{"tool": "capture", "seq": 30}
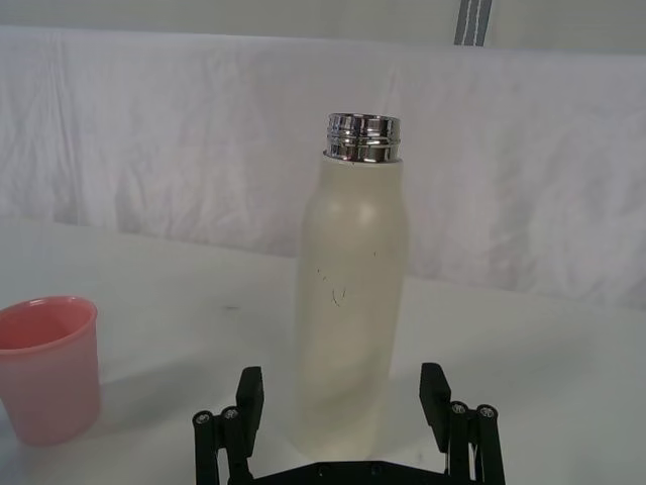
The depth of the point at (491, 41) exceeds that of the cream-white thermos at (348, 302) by 47.7 centimeters.
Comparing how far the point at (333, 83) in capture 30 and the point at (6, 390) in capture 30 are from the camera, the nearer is the point at (6, 390) in capture 30.
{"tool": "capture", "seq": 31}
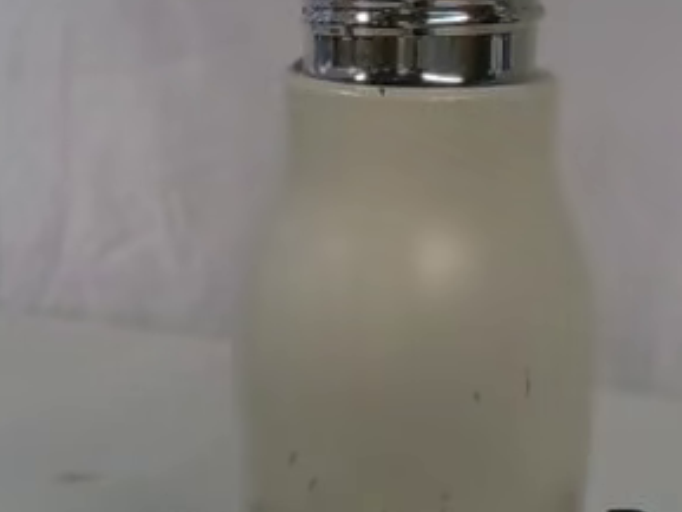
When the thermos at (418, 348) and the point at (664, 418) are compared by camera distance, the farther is the point at (664, 418).
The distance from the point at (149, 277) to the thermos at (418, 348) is 51.8 centimeters.
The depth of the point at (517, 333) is 15.1 centimeters.
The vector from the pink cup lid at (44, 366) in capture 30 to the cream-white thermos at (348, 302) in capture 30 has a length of 19.5 centimeters.
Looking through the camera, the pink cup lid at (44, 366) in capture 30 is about 24.6 centimeters away.
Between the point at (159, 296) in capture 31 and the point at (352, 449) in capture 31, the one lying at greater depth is the point at (159, 296) in capture 31.
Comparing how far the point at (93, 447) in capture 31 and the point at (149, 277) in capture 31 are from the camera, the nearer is the point at (93, 447) in capture 31.
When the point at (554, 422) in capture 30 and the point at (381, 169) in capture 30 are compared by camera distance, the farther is the point at (554, 422) in capture 30.
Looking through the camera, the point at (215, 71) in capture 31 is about 58.1 centimeters away.
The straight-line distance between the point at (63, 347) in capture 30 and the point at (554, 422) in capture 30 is 36.4 centimeters.
